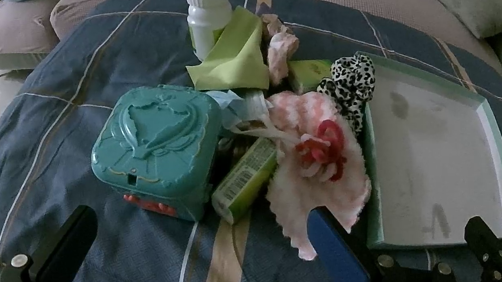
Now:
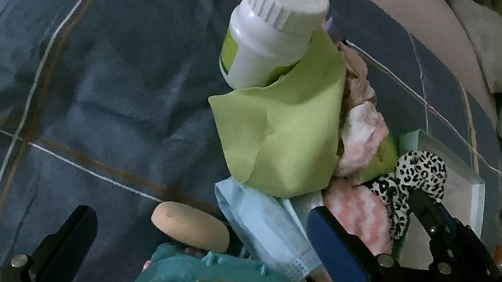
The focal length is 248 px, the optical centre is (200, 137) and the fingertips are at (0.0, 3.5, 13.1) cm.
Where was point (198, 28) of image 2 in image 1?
[180, 38]
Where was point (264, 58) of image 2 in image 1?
[204, 28]
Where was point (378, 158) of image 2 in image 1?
[315, 71]
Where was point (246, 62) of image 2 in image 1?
[198, 35]
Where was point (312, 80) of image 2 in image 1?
[240, 34]
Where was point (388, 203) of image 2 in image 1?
[333, 97]
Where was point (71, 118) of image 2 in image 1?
[104, 91]
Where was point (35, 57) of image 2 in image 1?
[85, 62]
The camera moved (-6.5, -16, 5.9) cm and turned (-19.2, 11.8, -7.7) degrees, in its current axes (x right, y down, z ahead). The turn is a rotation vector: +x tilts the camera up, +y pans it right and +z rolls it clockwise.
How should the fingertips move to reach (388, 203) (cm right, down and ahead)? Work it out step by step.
Same point in image 1: (333, 97)
Lens distortion: too large to triangulate
Depth ≈ 16.3 cm
Right of the camera ≈ 16.1 cm
Down from the camera ≈ 5.7 cm
From the fingertips = (right, down, depth) - fingertips = (16.1, 5.7, 16.3) - (0.0, 3.5, 13.1) = (16.1, 2.2, 3.2) cm
Between the fingers? no
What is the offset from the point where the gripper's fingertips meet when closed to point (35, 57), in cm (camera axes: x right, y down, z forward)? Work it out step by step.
Same point in image 1: (85, 62)
Lens distortion: large, but it mostly cancels out here
Without the rotation = (85, 62) rotated by (19.2, -11.8, 7.7) degrees = (3, -91)
Shift in y = -91 - 57 = -148 px
Pixels from centre = -91 - 137 = -228 px
Depth = (focal length × move down - pixels from centre × move ahead) / shift = (248 × (-16) - (-228) × 5.9) / (-148) = (-3968 - (-1345.2)) / (-148) = -2622.8 / (-148) = 17.7 cm
Right of the camera ≈ -14.8 cm
Down from the camera ≈ -7.1 cm
From the fingertips = (right, down, depth) - fingertips = (-14.8, -7.1, 17.7) - (0.0, 3.5, 13.1) = (-14.8, -10.6, 4.6) cm
Between the fingers? no
